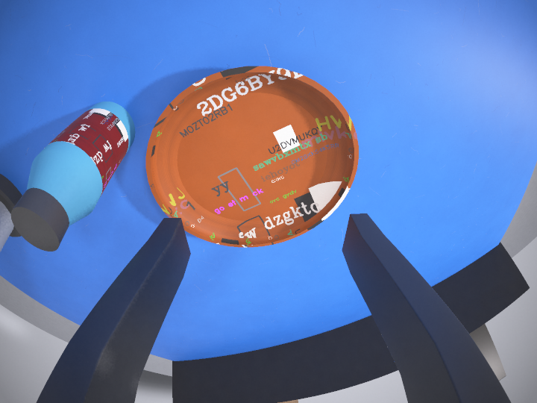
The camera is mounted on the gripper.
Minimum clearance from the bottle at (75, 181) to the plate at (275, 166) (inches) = 0.6
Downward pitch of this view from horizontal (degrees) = 48
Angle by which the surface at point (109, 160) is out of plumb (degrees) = 0
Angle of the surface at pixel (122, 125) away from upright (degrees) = 1
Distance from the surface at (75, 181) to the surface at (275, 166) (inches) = 5.6
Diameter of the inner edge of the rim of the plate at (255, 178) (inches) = 6.1
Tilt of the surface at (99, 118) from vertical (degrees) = 0
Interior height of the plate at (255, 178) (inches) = 0.6
